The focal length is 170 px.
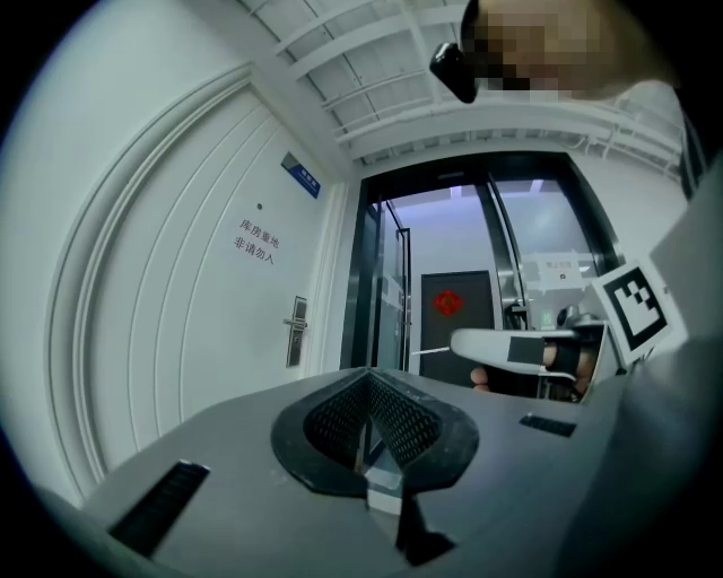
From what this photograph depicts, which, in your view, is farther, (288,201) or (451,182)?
(451,182)

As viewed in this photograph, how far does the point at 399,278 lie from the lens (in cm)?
168.6

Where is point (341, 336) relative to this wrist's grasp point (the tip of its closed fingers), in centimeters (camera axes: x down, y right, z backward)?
(24.5, -13.8, -89.2)

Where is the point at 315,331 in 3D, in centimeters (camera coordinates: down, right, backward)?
(21.2, -23.0, -79.6)

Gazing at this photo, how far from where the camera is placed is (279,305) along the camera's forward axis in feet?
2.180

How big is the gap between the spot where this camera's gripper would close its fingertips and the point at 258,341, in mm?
620

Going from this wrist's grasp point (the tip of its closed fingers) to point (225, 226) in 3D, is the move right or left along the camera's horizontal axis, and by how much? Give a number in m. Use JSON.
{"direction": "left", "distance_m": 0.469}

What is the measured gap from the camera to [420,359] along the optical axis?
9.808ft

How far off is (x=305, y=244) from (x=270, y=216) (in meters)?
0.226

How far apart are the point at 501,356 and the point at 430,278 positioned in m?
3.809

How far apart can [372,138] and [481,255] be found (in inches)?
135.78

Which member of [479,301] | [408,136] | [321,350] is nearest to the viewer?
[321,350]

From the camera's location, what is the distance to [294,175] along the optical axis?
2.407 ft

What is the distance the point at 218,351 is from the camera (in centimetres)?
42.3

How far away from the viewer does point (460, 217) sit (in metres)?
3.732

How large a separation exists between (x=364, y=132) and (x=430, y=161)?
601mm

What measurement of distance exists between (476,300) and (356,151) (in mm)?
3354

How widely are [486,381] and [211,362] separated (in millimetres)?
658

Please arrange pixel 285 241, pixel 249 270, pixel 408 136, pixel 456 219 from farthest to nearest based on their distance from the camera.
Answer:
pixel 456 219 → pixel 408 136 → pixel 285 241 → pixel 249 270

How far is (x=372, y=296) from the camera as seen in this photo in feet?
3.587

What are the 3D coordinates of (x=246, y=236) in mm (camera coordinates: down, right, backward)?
(-187, -423, -536)

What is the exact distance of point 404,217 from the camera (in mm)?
4212

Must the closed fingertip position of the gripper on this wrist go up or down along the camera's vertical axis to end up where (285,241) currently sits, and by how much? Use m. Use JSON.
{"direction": "up", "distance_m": 0.261}

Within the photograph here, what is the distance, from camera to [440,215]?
394.5 cm

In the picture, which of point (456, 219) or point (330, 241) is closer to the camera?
point (330, 241)

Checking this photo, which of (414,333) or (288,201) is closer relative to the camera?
(288,201)

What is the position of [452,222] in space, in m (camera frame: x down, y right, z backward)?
(-1.608, 2.205, -3.783)
